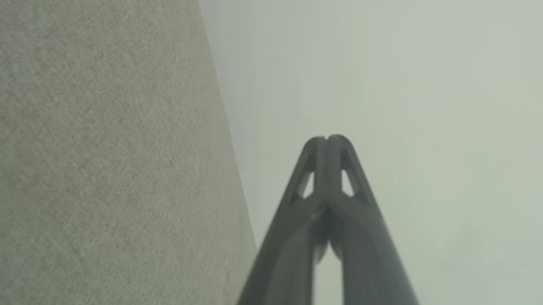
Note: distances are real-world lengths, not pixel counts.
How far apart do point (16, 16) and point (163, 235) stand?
0.163 m

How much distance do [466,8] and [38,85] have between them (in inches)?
21.54

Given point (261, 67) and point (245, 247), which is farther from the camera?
point (261, 67)

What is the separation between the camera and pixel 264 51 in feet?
2.174

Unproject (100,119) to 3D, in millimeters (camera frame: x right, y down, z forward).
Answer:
(-88, -18, 213)

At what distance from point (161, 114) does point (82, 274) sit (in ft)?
0.349

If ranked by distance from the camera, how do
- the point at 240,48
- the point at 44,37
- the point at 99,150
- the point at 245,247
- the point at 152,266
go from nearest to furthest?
1. the point at 44,37
2. the point at 99,150
3. the point at 152,266
4. the point at 245,247
5. the point at 240,48

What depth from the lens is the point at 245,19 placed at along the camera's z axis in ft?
2.073

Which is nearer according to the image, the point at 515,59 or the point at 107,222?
the point at 107,222

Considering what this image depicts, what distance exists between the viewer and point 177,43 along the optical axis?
0.284m

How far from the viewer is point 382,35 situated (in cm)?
56.6

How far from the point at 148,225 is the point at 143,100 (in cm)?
8.0

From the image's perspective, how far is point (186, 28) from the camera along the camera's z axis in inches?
11.74

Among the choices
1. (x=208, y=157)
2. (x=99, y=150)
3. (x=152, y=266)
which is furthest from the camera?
(x=208, y=157)

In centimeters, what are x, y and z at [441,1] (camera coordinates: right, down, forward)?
(25.4, -22.8, 51.5)

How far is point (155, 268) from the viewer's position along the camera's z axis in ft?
0.896

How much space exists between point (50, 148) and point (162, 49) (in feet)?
0.357

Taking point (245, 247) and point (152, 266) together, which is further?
point (245, 247)

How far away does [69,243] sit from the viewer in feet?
0.655

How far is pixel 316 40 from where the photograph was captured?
61.2 centimetres

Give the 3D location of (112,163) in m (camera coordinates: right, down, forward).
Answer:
(-0.085, 0.006, 0.225)

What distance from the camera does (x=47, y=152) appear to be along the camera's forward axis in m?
0.183

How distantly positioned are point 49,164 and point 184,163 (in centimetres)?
12.4
